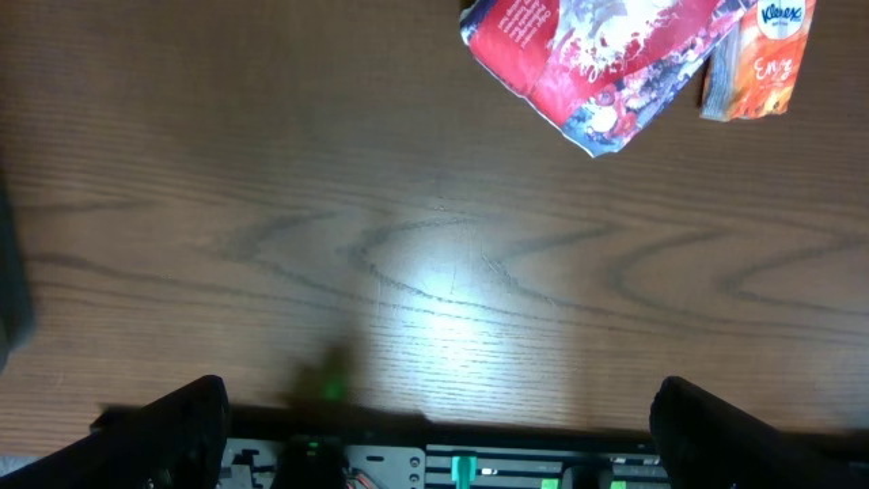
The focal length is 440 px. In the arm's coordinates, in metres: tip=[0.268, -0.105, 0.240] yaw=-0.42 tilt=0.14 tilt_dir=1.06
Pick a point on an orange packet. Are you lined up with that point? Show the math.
Orange packet: at (755, 61)
Where the gripper would land: (432, 185)
Gap right in the picture ≈ 0.197 m
Gap up in the picture ≈ 0.087 m
Picture right, in the arm's axes = (cos(yaw), sin(yaw)) = (cos(-0.42), sin(-0.42)) = (0.913, -0.408)
Picture up, in the arm's axes = (-sin(yaw), cos(yaw)) = (0.408, 0.913)
Move = gap right × picture right + gap up × picture up = 0.197 × (0.913, -0.408) + 0.087 × (0.408, 0.913) = (0.215, -0.001) m
Target = tip + move = (0.268, -0.105) + (0.215, -0.001) = (0.483, -0.106) m
Length of the move = √(0.215² + (-0.001)²) = 0.215 m
Lined up (within 0.02 m)? 0.215 ≥ 0.02, so no
